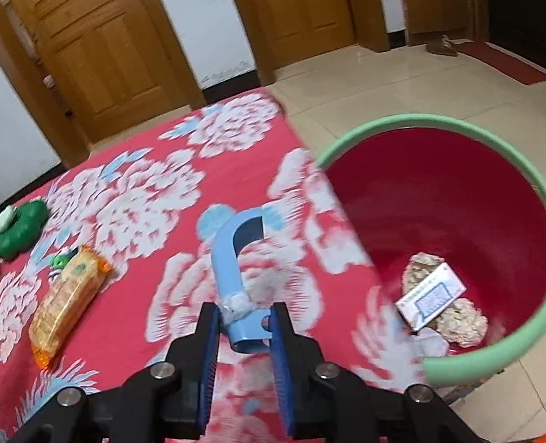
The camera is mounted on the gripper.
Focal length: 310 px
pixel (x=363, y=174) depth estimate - 318 mm.
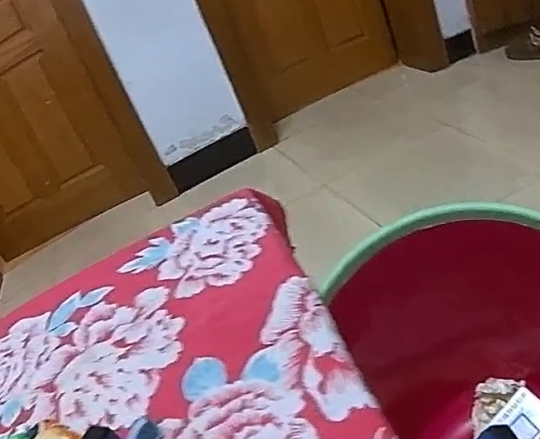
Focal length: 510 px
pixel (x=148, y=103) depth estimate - 1829 mm.
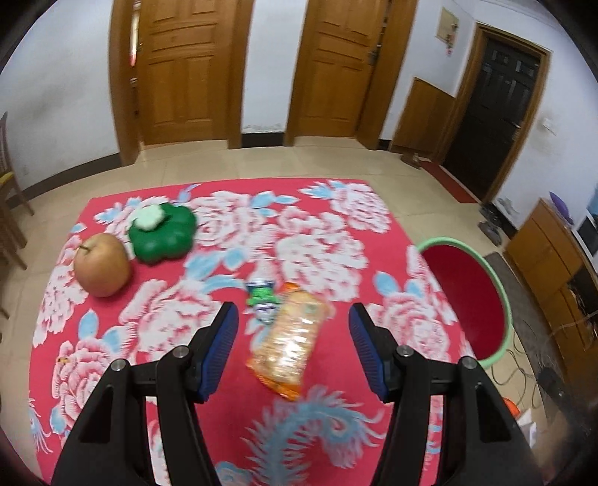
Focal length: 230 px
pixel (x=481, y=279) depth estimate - 343 mm.
